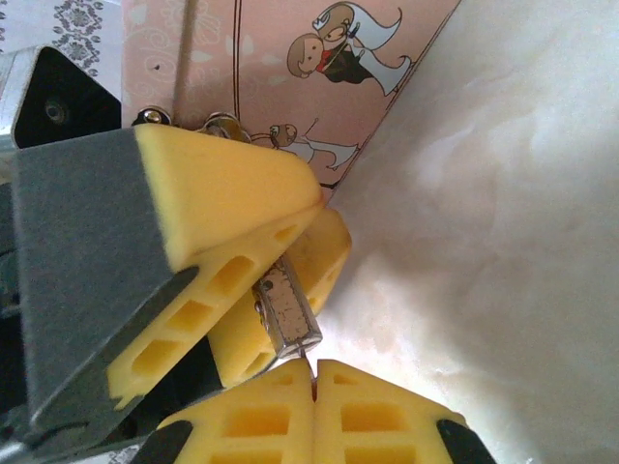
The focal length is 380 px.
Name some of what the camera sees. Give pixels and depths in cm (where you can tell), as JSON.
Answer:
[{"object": "little padlock", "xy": [287, 311], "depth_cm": 9.0}, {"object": "pink tin", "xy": [290, 77], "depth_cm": 11.8}, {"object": "key", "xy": [310, 365]}]

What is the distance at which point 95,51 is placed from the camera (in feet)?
2.173

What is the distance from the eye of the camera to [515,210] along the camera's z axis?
3.43 inches

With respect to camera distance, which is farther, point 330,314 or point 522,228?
point 330,314

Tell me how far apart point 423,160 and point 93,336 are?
9.8 centimetres

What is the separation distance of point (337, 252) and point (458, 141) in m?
0.047

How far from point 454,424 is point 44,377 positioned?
6.9 centimetres

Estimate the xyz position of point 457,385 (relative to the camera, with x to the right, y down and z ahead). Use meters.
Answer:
(0.039, 0.039, 0.099)

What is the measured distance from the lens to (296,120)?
0.131 metres

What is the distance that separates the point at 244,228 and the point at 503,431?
7.4 centimetres

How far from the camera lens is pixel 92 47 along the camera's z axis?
0.661 meters

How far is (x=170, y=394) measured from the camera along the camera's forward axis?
0.119 meters

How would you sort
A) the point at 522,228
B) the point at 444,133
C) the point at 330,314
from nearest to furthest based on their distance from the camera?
the point at 522,228, the point at 444,133, the point at 330,314

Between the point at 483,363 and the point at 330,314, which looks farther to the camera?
the point at 330,314

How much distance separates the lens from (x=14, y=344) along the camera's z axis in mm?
83

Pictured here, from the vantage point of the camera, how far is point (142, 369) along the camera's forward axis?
3.05 inches

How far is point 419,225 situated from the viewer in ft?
0.384

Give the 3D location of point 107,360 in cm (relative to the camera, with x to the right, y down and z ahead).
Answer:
(-3.6, 2.2, 6.7)
